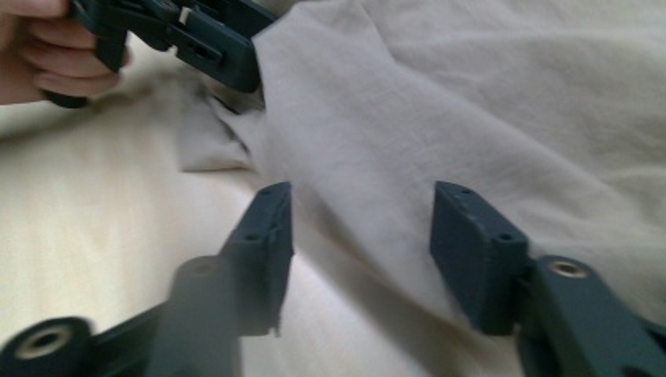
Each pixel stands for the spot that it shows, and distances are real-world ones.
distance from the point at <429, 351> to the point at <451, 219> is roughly 3.6 cm
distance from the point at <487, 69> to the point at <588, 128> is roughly 5.5 cm
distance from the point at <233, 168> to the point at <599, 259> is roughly 15.4 cm
